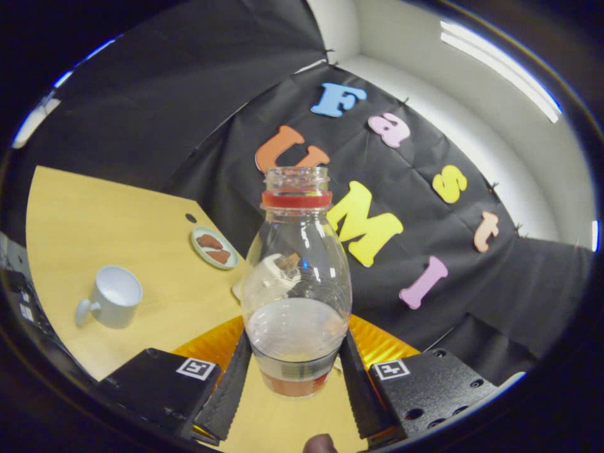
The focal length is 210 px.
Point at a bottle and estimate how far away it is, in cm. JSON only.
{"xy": [296, 282], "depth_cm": 8.8}
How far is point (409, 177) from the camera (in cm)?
87.4
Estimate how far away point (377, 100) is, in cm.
92.1
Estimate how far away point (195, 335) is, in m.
0.365
